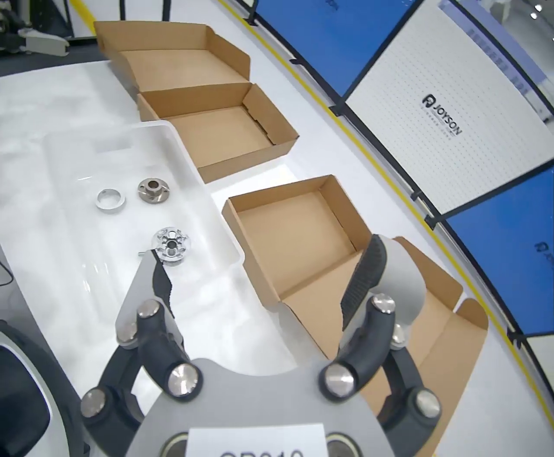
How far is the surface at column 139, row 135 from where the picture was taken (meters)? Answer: 0.371
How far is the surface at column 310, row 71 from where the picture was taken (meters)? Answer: 1.987
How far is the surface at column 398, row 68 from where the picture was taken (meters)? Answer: 1.541
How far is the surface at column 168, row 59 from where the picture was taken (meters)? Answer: 0.529
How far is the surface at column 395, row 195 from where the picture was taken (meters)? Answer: 1.702
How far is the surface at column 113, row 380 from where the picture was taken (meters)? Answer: 0.070
